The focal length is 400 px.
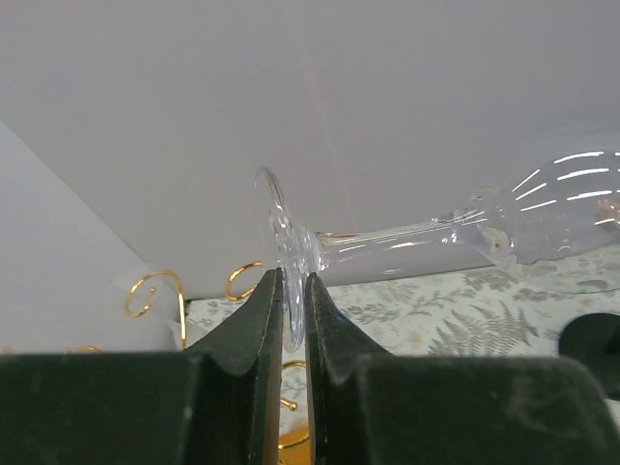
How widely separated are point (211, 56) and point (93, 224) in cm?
34.0

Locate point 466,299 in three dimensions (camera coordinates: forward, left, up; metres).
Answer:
(0.631, -0.243, -0.106)

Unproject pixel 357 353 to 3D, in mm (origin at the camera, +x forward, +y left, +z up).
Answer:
(78, -9, -23)

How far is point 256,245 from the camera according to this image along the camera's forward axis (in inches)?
26.31

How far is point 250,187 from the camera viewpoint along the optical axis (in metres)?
0.569

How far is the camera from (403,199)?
0.579 metres

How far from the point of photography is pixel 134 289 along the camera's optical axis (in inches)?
25.94

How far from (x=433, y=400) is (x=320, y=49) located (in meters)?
0.437

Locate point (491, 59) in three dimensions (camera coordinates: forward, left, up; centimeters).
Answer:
(42.2, -19.0, 18.1)

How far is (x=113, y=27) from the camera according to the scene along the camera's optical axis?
0.402m

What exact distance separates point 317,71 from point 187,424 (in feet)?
1.460

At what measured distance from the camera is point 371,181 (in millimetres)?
555

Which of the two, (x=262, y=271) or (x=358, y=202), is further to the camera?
(x=262, y=271)

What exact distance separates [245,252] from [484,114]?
417 millimetres

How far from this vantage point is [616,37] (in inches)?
15.80

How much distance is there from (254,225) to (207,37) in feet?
0.955

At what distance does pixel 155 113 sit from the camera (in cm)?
47.8

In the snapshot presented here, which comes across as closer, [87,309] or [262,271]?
[87,309]

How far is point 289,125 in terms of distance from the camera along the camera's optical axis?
1.602 feet

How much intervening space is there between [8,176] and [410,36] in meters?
0.499

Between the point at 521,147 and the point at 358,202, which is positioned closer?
the point at 521,147

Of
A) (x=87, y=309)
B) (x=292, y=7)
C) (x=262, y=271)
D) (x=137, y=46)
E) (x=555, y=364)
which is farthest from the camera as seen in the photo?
(x=262, y=271)

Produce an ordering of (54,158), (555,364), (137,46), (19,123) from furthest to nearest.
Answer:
(54,158) → (19,123) → (137,46) → (555,364)
